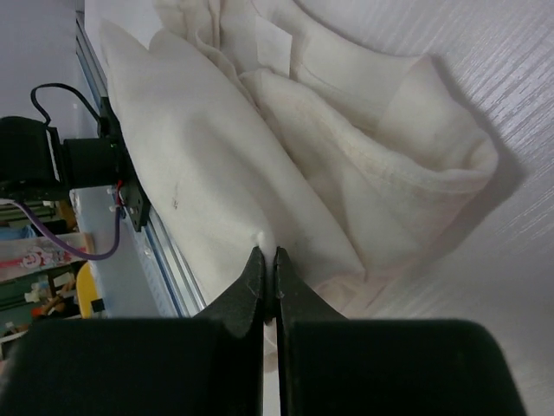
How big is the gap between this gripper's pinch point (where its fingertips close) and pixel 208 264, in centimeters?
3.3

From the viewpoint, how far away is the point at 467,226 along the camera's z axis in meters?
0.121

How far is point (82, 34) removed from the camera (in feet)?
1.826

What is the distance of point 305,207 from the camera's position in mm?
146

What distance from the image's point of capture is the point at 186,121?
6.50 inches

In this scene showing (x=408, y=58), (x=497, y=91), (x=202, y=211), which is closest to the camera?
(x=497, y=91)

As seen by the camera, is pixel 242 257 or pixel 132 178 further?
pixel 132 178

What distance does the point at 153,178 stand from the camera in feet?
0.581

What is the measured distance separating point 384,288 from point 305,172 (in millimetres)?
66

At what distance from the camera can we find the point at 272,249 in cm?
13.4

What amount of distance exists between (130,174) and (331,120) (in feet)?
1.113

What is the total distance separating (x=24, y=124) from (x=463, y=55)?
41.4 cm

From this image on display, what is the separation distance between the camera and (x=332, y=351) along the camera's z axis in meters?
0.033

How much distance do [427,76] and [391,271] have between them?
77 mm

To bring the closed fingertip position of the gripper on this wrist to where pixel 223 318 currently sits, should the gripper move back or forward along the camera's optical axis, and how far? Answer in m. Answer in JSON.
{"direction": "back", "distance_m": 0.072}

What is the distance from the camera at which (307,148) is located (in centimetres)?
16.8

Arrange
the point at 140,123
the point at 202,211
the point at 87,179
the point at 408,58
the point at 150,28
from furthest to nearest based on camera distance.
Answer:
the point at 87,179 → the point at 150,28 → the point at 140,123 → the point at 202,211 → the point at 408,58

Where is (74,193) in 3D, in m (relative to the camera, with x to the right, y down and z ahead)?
(-0.536, -0.041, 0.897)

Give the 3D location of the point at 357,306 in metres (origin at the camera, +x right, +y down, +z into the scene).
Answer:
(0.040, 0.047, 0.162)

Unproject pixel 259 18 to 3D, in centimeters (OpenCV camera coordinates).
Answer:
(-0.9, -10.3, 18.2)

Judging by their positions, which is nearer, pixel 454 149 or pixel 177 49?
pixel 454 149

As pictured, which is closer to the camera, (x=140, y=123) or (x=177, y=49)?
(x=140, y=123)

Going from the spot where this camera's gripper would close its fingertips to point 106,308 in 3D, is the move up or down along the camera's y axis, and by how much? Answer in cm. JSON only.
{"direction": "down", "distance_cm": 20.0}

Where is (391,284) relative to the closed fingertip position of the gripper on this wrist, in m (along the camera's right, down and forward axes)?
(0.054, 0.013, 0.001)

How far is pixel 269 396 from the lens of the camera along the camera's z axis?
24.7cm
